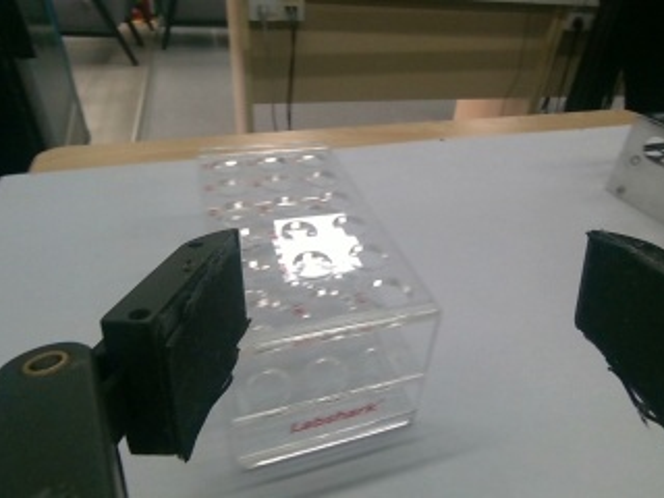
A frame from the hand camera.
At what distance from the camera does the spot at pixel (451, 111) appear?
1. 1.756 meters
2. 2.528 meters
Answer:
2. 2.528 meters
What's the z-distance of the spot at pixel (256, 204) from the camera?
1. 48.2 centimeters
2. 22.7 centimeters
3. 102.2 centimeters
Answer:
2. 22.7 centimeters
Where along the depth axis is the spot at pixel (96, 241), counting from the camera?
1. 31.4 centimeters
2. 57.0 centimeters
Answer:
1. 31.4 centimeters
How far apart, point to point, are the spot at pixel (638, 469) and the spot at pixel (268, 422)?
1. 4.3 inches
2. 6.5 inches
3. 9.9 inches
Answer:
2. 6.5 inches
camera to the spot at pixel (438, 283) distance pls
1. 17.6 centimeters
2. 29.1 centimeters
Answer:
2. 29.1 centimeters
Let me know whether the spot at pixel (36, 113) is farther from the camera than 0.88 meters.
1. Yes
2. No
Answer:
1. Yes
